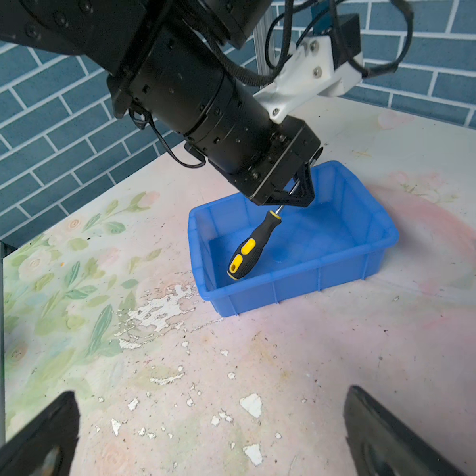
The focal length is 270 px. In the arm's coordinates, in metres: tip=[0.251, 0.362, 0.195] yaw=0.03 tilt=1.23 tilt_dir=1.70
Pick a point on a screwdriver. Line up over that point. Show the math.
Screwdriver: pixel (246, 255)
Where the gripper would land: (264, 462)
Gap right in the image ≈ 0.013 m (as if seen from straight overhead; perspective puts the point's pixel left of the landing spot)
Gap up in the image ≈ 0.175 m
Image right, in the arm's axes = (cos(yaw), sin(yaw)) = (cos(0.03), sin(0.03)) = (1.000, 0.030)
Image up, in the arm's axes = (-sin(yaw), cos(yaw)) = (-0.030, 1.000)
Move = gap right * image right + gap up * image up = 0.013 * (1.000, 0.030) + 0.175 * (-0.030, 1.000) = (0.008, 0.175) m
Target = tip + move = (0.251, 0.362) + (0.008, 0.175) = (0.259, 0.537) m
Distance to move = sqrt(0.008^2 + 0.175^2) = 0.175 m
Lined up before moving (within 0.02 m)? 0.175 >= 0.02, so no
